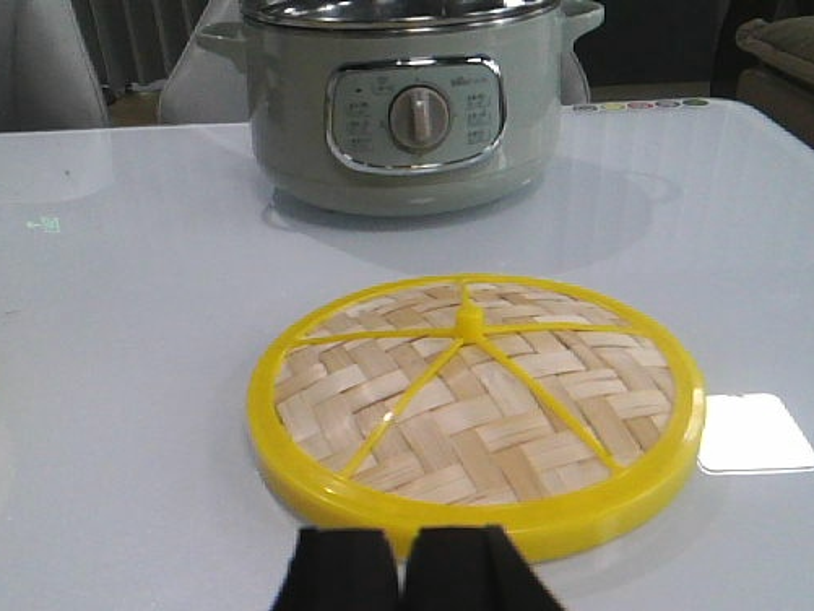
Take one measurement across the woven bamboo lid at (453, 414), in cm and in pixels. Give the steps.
Actual size ≈ 20.8 cm
Endpoints: (248, 405), (701, 426)
Size in the image = √((701 - 248)² + (426 - 405)²) = 453 px
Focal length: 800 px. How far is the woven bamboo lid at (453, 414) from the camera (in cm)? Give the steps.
Distance from the camera = focal length · actual size / size in the image = 800 · 20.8 / 453 = 36.7 cm
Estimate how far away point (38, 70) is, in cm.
89.8
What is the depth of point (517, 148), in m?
0.57
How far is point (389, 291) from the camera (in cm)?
46.7
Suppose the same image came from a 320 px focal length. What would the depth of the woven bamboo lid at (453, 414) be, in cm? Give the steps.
Distance from the camera = focal length · actual size / size in the image = 320 · 20.8 / 453 = 14.7 cm
